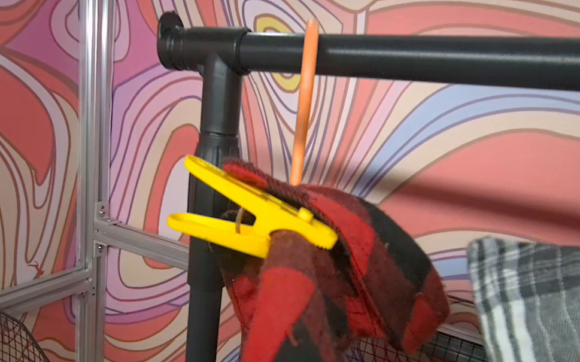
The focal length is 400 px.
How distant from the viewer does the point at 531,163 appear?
48.2cm

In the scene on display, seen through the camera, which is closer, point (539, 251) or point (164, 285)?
point (539, 251)

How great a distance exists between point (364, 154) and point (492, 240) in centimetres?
42.9

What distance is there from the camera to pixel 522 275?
0.116m

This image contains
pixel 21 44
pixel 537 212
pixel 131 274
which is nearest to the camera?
pixel 537 212

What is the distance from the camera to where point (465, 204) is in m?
0.504

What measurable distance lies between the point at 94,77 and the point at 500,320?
65.5 cm

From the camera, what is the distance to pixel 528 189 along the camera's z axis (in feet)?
1.582

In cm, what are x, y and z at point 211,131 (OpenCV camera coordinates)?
(-4.7, -2.6, 24.2)

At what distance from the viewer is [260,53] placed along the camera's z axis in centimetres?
23.3

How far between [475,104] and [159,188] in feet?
1.520

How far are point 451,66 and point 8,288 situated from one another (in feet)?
2.082

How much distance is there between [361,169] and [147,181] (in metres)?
0.345

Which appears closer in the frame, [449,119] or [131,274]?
[449,119]

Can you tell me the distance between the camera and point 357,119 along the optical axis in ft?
1.802

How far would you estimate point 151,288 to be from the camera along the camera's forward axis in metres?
0.667

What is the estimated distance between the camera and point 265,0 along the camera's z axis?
0.572 m

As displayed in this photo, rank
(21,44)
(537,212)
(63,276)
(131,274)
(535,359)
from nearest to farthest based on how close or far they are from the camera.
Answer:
1. (535,359)
2. (537,212)
3. (21,44)
4. (63,276)
5. (131,274)

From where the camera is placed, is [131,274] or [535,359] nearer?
[535,359]

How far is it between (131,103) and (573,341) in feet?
2.142

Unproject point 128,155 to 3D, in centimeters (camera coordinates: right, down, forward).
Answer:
(-26.7, -3.6, 66.0)

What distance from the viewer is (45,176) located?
1.954 ft

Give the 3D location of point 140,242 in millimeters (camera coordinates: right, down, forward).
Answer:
(-247, 96, 642)
